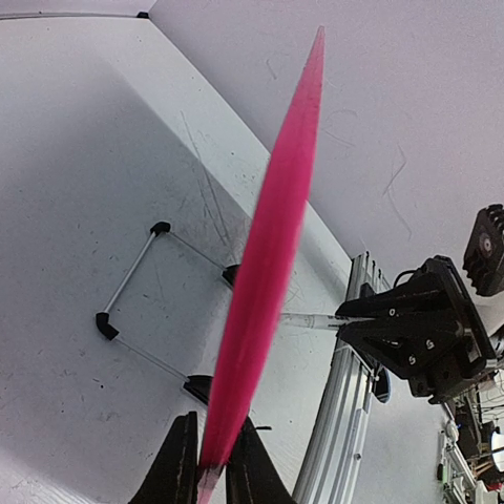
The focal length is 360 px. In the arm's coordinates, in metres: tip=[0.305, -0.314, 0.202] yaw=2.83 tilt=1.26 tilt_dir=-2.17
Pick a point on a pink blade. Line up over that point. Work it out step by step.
Pink blade: at (263, 277)
Where the gripper would land: (39, 451)
Error right in the picture ≈ -0.043 m (measured parallel to the ground, though from here the point appears right of the landing spot)
Error up in the picture ≈ 0.002 m
Picture right, in the arm's axes = (cos(yaw), sin(yaw)) = (cos(2.83), sin(2.83)) = (-0.952, 0.307)
Picture up, in the arm's axes = (-sin(yaw), cos(yaw)) = (-0.307, -0.952)
Move = error right × picture right + error up × picture up = -0.043 × (-0.952, 0.307) + 0.002 × (-0.307, -0.952) = (0.040, -0.015) m
Target = tip + move = (0.305, -0.314) + (0.040, -0.015) = (0.345, -0.329) m
Distance to move = √(0.040² + (-0.015)²) = 0.043 m
Lined up before the move (within 0.02 m)? 0.043 ≥ 0.02, so no
